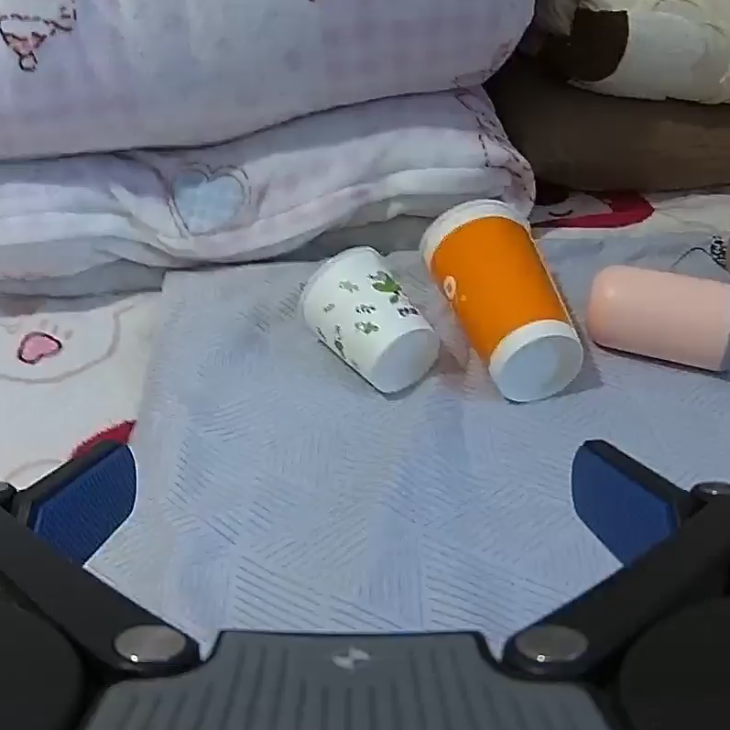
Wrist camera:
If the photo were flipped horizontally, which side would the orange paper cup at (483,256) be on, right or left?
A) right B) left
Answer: B
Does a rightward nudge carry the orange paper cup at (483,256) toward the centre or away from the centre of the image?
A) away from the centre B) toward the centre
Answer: A
